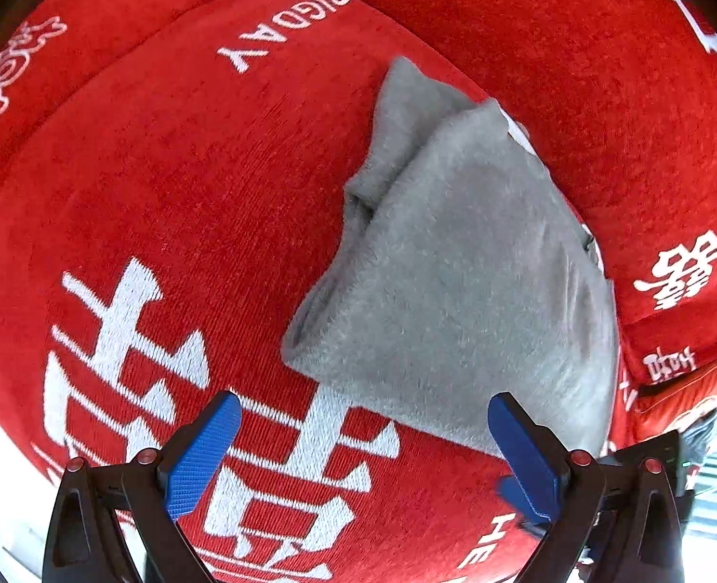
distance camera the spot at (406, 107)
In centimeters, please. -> 17.4 cm
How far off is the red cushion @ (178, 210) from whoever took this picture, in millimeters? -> 121 mm
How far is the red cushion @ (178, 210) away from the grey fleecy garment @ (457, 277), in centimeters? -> 15.6 cm
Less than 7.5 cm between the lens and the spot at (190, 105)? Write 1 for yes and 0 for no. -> 0
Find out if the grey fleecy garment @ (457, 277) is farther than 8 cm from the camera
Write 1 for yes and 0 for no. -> 1
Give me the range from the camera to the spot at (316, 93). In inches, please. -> 6.5 in
